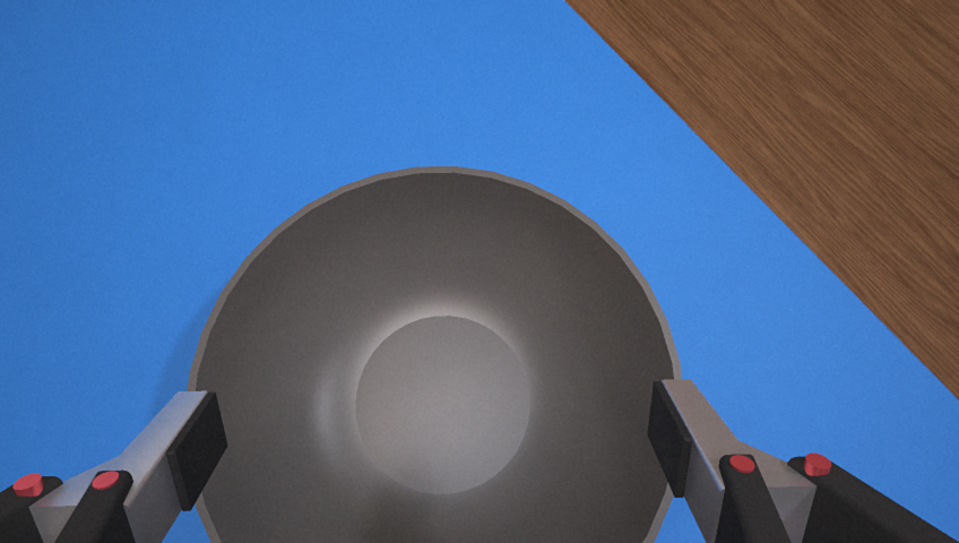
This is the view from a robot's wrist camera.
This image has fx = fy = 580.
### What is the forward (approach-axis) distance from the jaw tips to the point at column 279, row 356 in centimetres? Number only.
8.7

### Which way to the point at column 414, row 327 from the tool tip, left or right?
left

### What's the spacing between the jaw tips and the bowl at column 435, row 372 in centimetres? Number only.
11.0

